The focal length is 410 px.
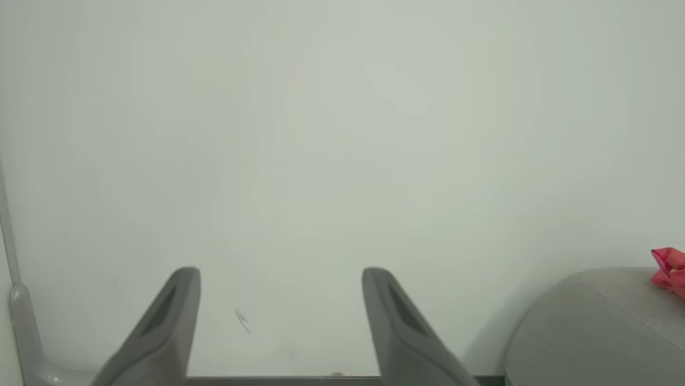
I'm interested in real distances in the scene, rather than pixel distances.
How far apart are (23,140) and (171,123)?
202 millimetres

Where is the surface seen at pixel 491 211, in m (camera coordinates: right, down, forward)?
(0.246, 0.033, 0.723)

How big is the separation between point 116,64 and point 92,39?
40mm

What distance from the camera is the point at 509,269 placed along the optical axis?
2.548ft

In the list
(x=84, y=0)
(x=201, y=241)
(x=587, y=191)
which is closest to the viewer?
(x=84, y=0)

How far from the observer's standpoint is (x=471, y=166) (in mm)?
684

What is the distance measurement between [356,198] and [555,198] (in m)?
0.341

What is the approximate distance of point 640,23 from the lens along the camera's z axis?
657 millimetres

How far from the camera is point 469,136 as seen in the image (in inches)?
26.19

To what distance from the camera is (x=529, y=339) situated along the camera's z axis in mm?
749

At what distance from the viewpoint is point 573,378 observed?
64.6 centimetres

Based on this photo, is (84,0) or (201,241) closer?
(84,0)

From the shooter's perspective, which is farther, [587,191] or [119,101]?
[587,191]

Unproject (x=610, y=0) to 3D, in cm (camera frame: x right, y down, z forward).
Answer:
(37.6, -27.1, 63.5)

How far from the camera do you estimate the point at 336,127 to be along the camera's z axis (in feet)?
2.015

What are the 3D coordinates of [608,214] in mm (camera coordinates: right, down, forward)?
(462, 39, 773)

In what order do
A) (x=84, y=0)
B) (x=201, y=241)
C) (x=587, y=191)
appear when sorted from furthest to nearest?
(x=587, y=191), (x=201, y=241), (x=84, y=0)

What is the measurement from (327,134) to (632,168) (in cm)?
52.5

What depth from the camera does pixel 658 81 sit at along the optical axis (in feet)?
2.288

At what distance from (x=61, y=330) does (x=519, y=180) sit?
2.599 ft

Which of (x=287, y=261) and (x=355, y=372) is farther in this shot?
(x=355, y=372)

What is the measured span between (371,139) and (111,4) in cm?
39.0

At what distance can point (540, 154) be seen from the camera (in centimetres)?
70.2
